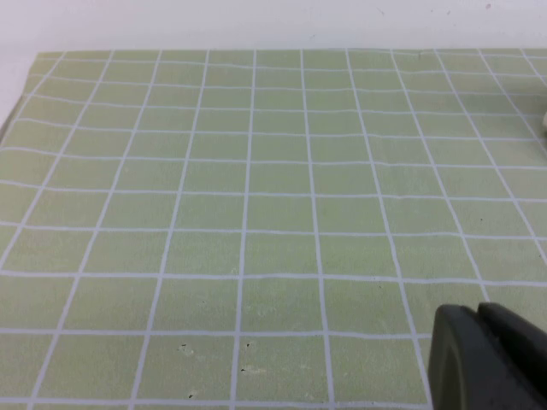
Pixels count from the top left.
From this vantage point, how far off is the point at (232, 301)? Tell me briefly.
Estimated at 30.3 cm.

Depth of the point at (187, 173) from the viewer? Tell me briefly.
Depth: 39.6 cm.

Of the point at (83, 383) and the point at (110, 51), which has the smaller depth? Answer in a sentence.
The point at (83, 383) is closer to the camera.

